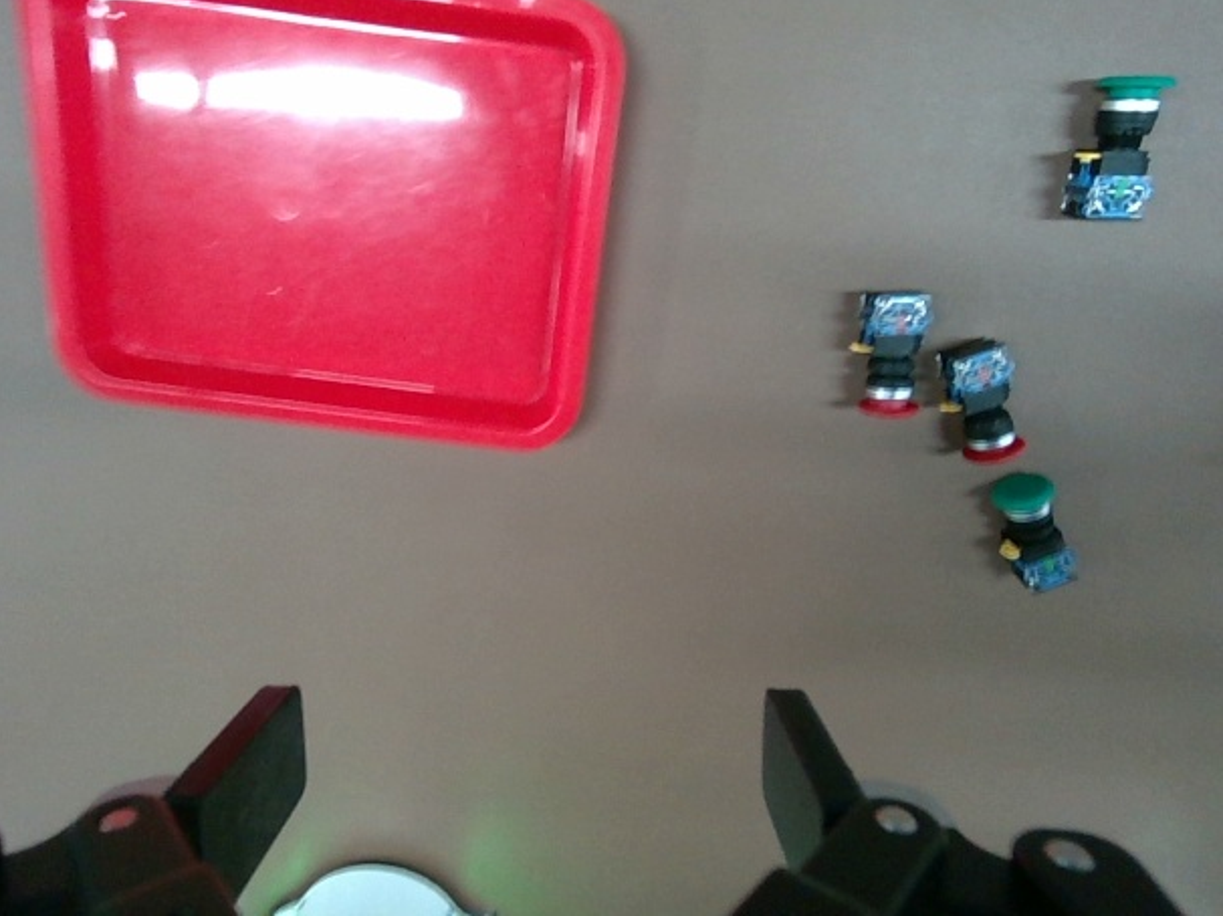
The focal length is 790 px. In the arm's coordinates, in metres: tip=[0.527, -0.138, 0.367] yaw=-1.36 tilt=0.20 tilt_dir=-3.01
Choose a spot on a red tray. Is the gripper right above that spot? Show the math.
Red tray: pixel (323, 178)
Going straight down, the gripper lands at: (574, 383)
Gap right in the image ≈ -0.152 m
Gap up in the image ≈ 0.127 m
Image right, in the arm's axes = (cos(yaw), sin(yaw)) = (cos(-1.36), sin(-1.36)) = (0.209, -0.978)
Image up, in the arm's axes = (-sin(yaw), cos(yaw)) = (0.978, 0.209)
Move = gap right × image right + gap up × image up = -0.152 × (0.209, -0.978) + 0.127 × (0.978, 0.209) = (0.092, 0.175) m
New position = tip + move = (0.527, -0.138) + (0.092, 0.175) = (0.619, 0.037) m
Length of the move = √(0.092² + 0.175²) = 0.198 m
Lined up (within 0.02 m)? 0.198 ≥ 0.02, so no
